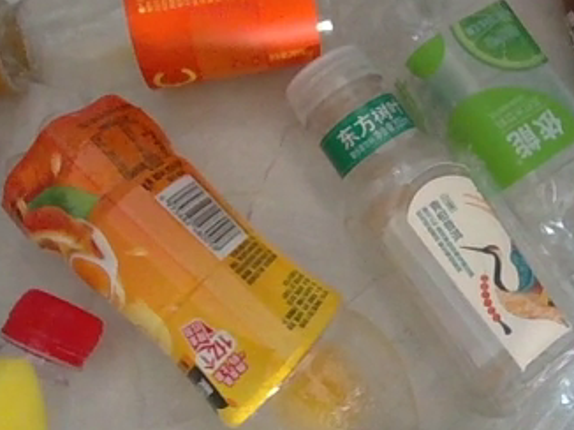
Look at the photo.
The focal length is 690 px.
**To move the orange juice bottle located at x=166, y=272 off the picture by the shortest route, should it be slid right or left?
[1] right
[2] left**
2

**If the photo were mistakenly rotated 180 degrees and then flipped left-to-right, which side of centre would the orange juice bottle located at x=166, y=272 be on, left or right?
[1] right
[2] left**
2

**If the green-label bottle located at x=525, y=140 is nudged a bit to the right in the camera view, does the horizontal gap between it and the orange-label bottle located at x=208, y=13 shrink?
[1] yes
[2] no**
2

**If you trim the photo inward from its left edge, which gets cut off first, the bird label located at x=472, y=272 or the orange-label bottle located at x=208, y=13?
[1] the orange-label bottle
[2] the bird label**
1

**Which side of the bird label located at x=472, y=272 do I nudge, right or left, so it ends up farther from the middle of the image?
[1] right
[2] left**
2

**If the camera rolled a full turn around its lens axis, which side of the image would the green-label bottle located at x=525, y=140 be on, left or right?
[1] right
[2] left**
1

